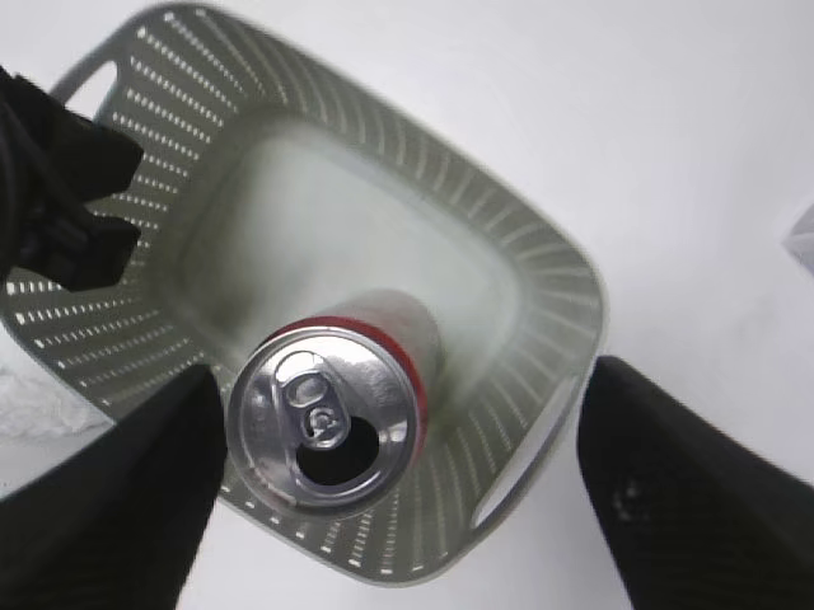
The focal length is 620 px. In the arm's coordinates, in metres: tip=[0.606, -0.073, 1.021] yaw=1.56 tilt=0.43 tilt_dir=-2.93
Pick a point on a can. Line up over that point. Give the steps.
Can: at (332, 421)
Going straight down, the gripper lands at: (418, 375)
Offset right in the image ≈ -0.023 m
Offset up in the image ≈ -0.012 m
Image right, in the arm's axes = (cos(yaw), sin(yaw)) = (cos(1.56), sin(1.56)) = (0.011, 1.000)
Image up, in the arm's axes = (-sin(yaw), cos(yaw)) = (-1.000, 0.011)
Move = offset right × image right + offset up × image up = -0.023 × (0.011, 1.000) + (-0.012) × (-1.000, 0.011) = (0.012, -0.023) m
Goal = tip + move = (0.606, -0.073) + (0.012, -0.023) = (0.618, -0.096) m
Distance to move = √(0.012² + (-0.023)²) = 0.026 m
Lined up to begin with (within 0.02 m)? 0.026 ≥ 0.02, so no
